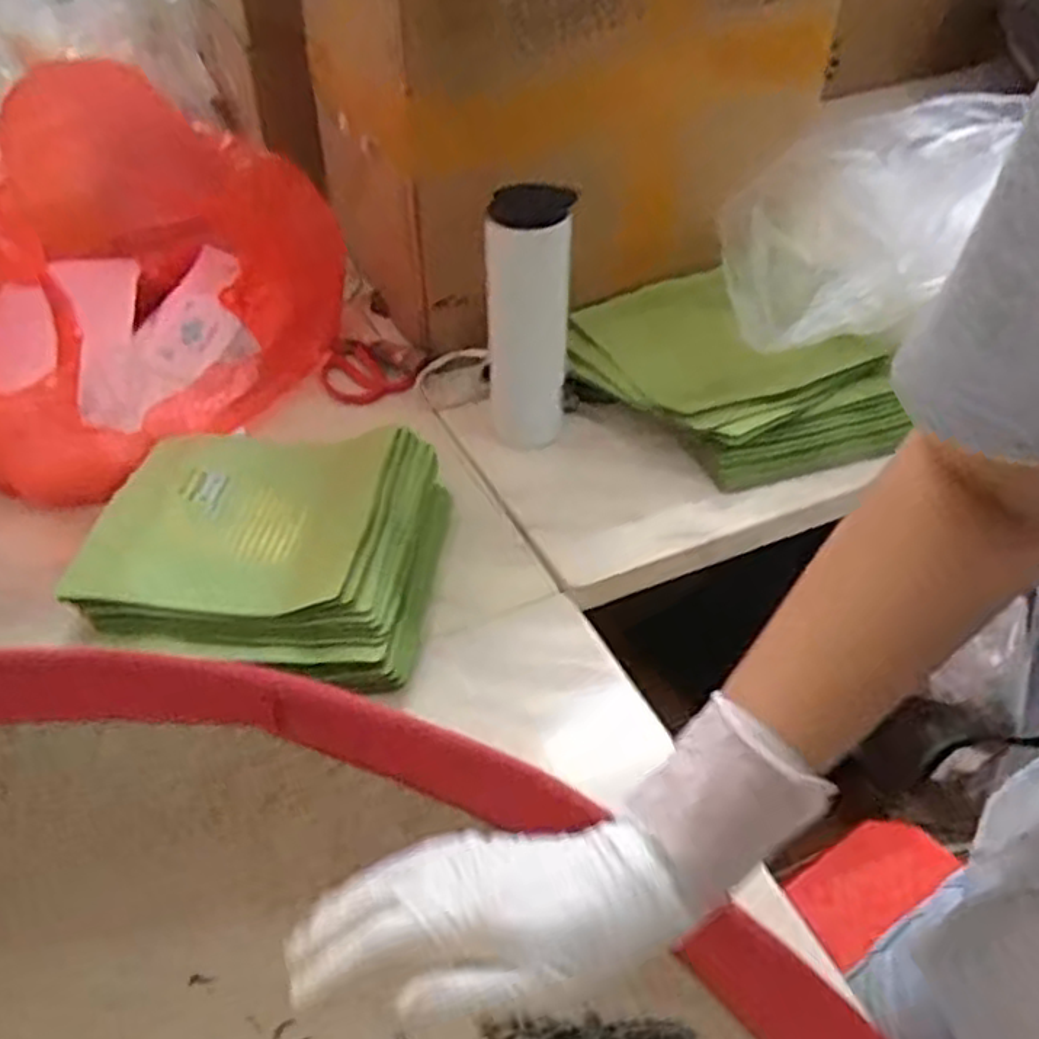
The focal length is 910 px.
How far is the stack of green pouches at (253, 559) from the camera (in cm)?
73.6
